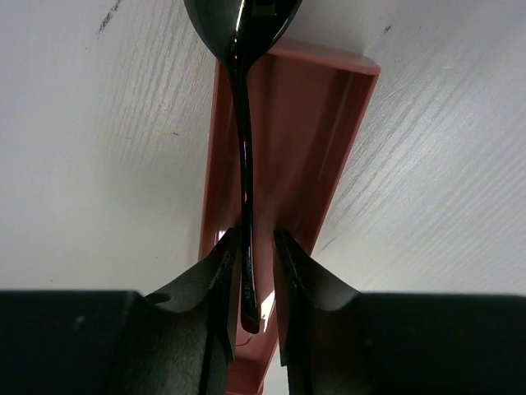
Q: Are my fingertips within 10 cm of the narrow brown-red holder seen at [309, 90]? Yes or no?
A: Yes
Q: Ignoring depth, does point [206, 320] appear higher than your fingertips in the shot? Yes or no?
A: No
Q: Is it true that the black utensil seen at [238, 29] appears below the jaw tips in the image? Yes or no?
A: No
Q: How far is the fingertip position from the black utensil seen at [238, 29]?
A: 8.8 cm
